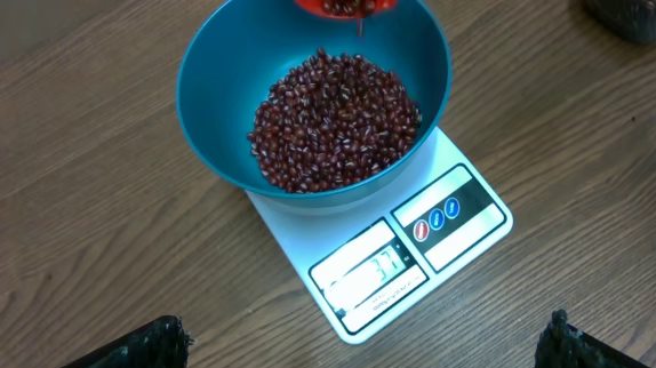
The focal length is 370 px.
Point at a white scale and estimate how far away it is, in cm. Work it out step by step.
Position in the image: (389, 257)
Endpoints: (297, 272), (469, 161)
Size in pixels = sqrt((469 - 297)^2 + (272 - 161)^2) = 205 px
Real size ≈ 15.1 cm
Depth = focal length * real size / size in pixels = 370 * 15.1 / 205 = 27.3 cm
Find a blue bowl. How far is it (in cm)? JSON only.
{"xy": [314, 104], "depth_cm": 27.2}
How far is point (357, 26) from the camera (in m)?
0.280
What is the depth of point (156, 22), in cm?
38.9
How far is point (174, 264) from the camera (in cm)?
29.6
